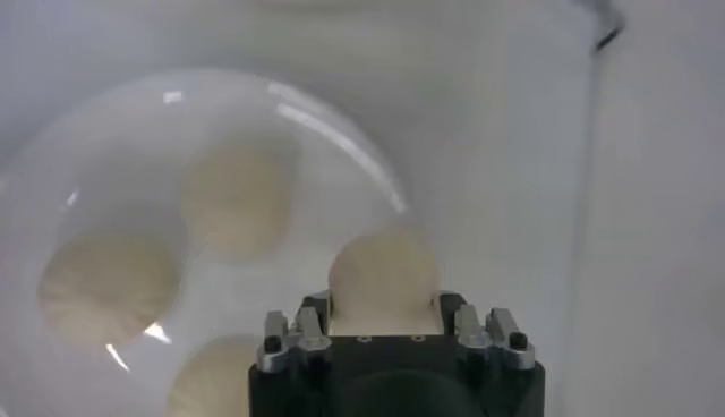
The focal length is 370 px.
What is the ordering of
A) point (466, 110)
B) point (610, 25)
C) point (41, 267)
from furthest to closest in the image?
point (610, 25) > point (466, 110) > point (41, 267)

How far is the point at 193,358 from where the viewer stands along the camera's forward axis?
0.978ft

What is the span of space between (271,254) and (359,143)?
12.4cm

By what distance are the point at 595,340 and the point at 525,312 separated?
0.298 feet

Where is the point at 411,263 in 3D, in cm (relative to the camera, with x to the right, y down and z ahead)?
(2.9, 3.0, 23.1)

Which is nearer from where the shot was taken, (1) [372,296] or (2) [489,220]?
(1) [372,296]

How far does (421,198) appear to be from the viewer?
358mm

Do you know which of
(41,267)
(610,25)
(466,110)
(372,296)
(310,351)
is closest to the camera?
(310,351)

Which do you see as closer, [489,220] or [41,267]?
[41,267]

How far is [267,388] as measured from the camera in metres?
0.136

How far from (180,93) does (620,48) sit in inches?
18.25

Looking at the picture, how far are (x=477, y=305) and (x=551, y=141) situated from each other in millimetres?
194

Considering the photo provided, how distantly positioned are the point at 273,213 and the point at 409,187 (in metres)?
0.128

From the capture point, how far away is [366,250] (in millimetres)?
233

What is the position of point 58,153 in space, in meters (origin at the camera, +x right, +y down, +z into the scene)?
(-0.216, -0.044, 0.260)

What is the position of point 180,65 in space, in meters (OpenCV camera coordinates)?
(-0.149, -0.121, 0.298)

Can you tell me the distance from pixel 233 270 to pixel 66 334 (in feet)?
0.409

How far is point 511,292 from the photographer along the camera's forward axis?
15.29 inches

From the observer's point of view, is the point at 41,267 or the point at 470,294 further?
the point at 470,294

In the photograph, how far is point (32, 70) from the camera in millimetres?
271

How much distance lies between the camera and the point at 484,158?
1.239 ft

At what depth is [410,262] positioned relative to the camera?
231mm

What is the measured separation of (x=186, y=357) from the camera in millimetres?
297
